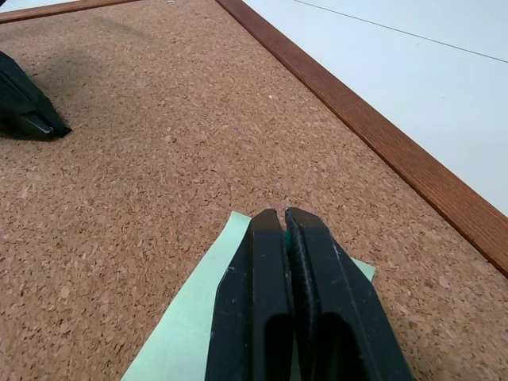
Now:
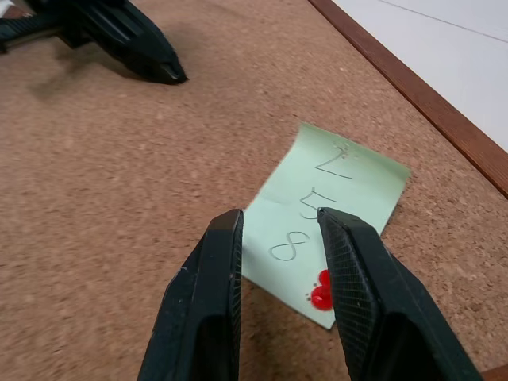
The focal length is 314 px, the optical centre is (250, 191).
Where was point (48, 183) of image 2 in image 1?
out of view
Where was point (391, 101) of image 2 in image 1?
[334, 136]
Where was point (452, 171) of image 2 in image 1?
[421, 233]
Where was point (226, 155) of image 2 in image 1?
[115, 249]
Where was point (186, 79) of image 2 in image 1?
[69, 131]
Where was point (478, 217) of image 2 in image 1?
[468, 306]
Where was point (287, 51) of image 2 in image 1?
[203, 77]
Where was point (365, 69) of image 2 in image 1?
[299, 94]
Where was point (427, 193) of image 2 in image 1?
[396, 275]
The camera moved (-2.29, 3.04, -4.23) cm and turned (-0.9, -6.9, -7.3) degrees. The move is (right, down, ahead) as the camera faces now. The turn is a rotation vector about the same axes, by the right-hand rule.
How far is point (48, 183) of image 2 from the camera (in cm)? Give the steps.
Match in image 1: out of view, so can't triangulate
Depth by eye ≈ 14.5 cm
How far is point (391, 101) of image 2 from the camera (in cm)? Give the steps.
Match in image 1: (334, 136)
Lens distortion: small
Without the rotation = (334, 136) rotated by (0.9, 6.9, 7.3) degrees = (383, 143)
Disparity in y = 143 - 101 = 42 px
Pixels from centre = 143 - 191 = -48 px
Depth = (focal length · move down - pixels from centre · move ahead) / disparity = (314 · 3.04 - (-48) · (-4.23)) / 42 = (954.56 - 203.04) / 42 = 751.52 / 42 = 17.9 cm
